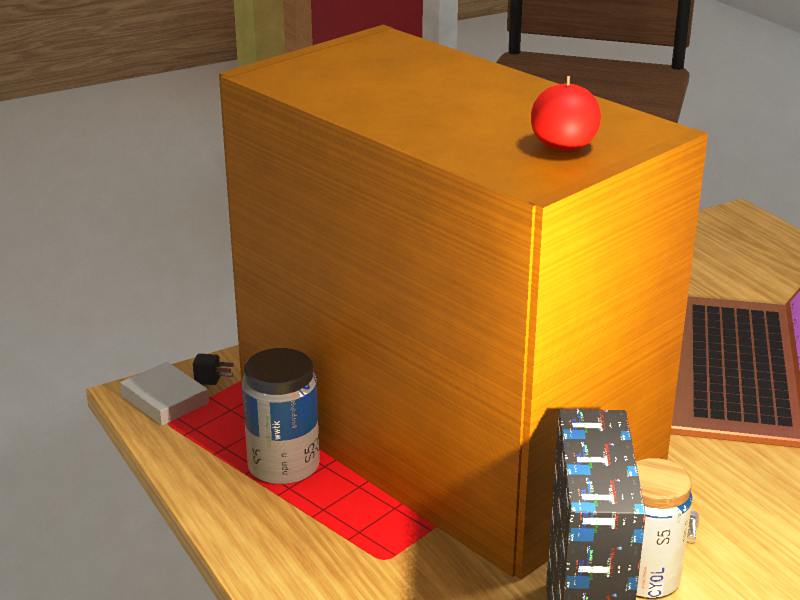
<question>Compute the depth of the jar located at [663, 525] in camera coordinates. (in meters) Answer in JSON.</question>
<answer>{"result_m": 1.22}</answer>
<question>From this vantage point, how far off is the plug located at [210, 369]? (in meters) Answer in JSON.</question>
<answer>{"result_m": 1.58}</answer>
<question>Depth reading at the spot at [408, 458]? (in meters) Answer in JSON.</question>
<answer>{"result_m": 1.36}</answer>
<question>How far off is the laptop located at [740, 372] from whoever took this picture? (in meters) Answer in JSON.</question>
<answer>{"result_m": 1.60}</answer>
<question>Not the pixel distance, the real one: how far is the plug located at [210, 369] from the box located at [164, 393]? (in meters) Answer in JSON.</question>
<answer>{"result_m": 0.07}</answer>
